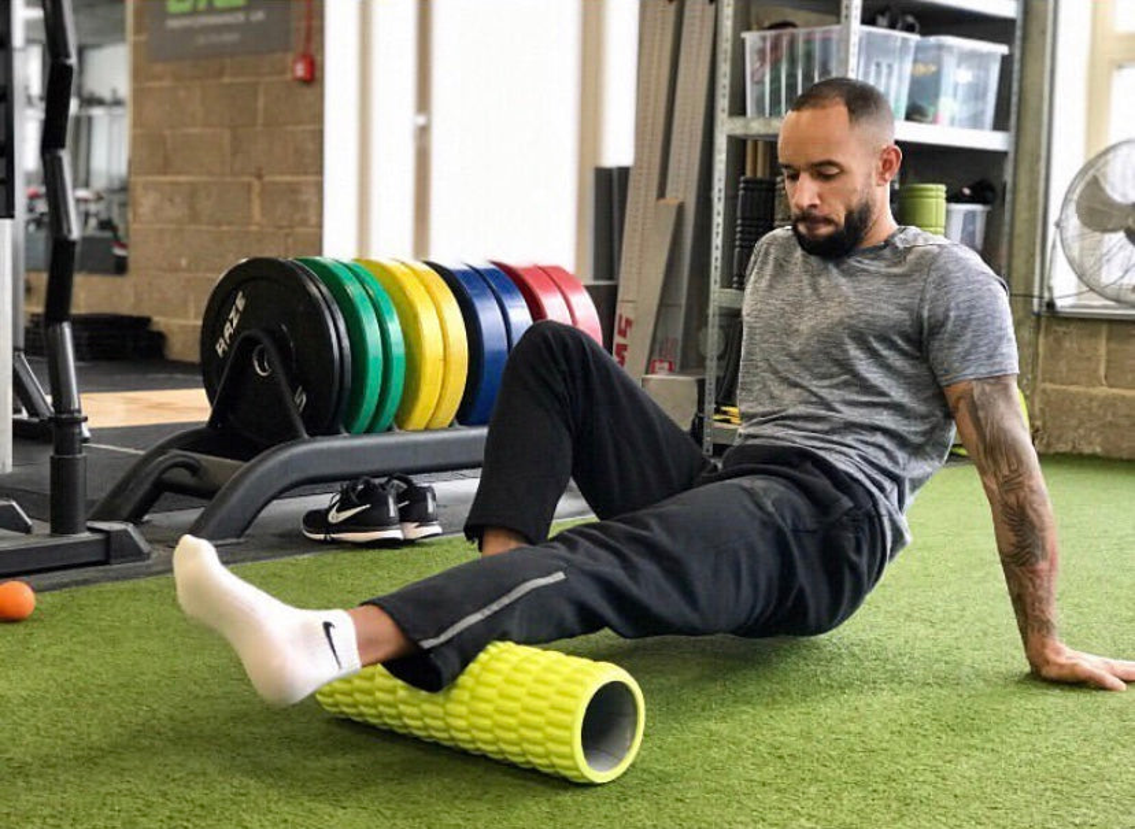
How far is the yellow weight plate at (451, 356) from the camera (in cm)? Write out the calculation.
Endpoints: (425, 264), (444, 428)
Actual span ≈ 37.1 cm
Span in the image = √((444 − 425)² + (428 − 264)²) = 165 px
Focal length ≈ 1570 px
Depth = focal length × actual span / span in the image = 1570 × 37.1 / 165 = 353.0 cm
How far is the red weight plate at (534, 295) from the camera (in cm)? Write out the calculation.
Endpoints: (494, 263), (570, 323)
Actual span ≈ 22.9 cm
Span in the image = √((570 − 494)² + (323 − 263)²) = 97 px
Depth = focal length × actual span / span in the image = 1570 × 22.9 / 97 = 370.6 cm
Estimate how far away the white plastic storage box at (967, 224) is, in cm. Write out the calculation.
Endpoints: (977, 204), (977, 252)
Actual span ≈ 15.7 cm
Span in the image = 252 − 204 = 48 px
Depth = focal length × actual span / span in the image = 1570 × 15.7 / 48 = 513.5 cm
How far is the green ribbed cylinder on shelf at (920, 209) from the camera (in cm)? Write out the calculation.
Endpoints: (933, 183), (933, 234)
Actual span ≈ 14.9 cm
Span in the image = 234 − 183 = 51 px
Depth = focal length × actual span / span in the image = 1570 × 14.9 / 51 = 458.7 cm
